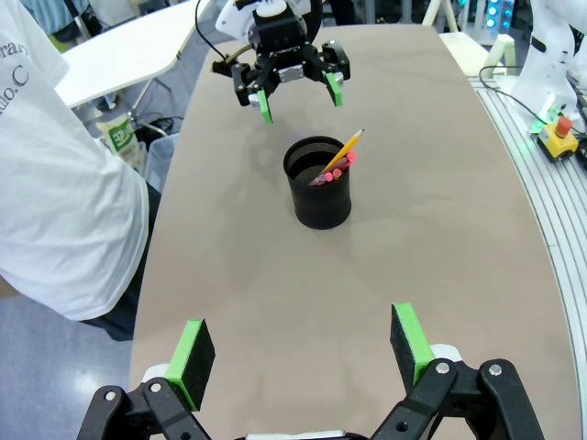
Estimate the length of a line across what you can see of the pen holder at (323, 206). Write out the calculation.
Physical span ≈ 12.5 cm
Opposite edges: (308, 137), (331, 227)
Span in pixels = √((331 − 308)² + (227 − 137)²) = 93 px
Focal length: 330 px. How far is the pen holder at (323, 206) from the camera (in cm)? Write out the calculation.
Distance from the camera = focal length × physical span / span in pixels = 330 × 12.5 / 93 = 44.4 cm
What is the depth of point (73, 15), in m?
1.255
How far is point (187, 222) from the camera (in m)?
0.506
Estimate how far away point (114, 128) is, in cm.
163.7
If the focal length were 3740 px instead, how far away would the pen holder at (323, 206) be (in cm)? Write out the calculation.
Distance from the camera = focal length × physical span / span in pixels = 3740 × 12.5 / 93 = 502.7 cm
